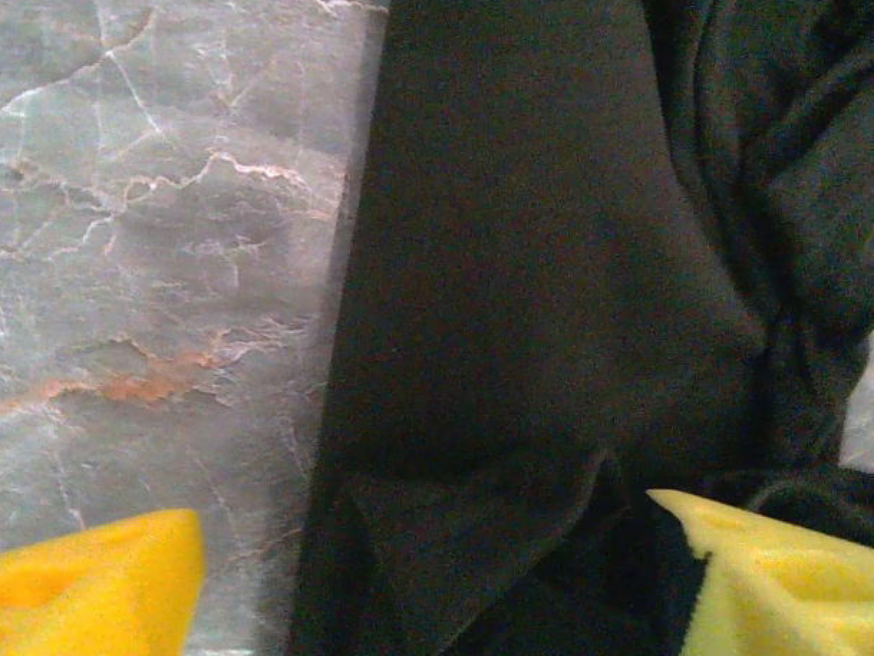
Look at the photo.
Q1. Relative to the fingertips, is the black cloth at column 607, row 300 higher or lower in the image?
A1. Higher.

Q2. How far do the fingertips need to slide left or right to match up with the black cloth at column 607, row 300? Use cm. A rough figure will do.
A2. 4 cm right.

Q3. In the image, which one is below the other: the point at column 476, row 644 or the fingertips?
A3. The point at column 476, row 644.

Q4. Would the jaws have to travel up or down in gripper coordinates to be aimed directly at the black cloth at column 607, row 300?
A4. Up.

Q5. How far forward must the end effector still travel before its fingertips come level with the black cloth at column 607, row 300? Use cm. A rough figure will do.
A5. About 4 cm.

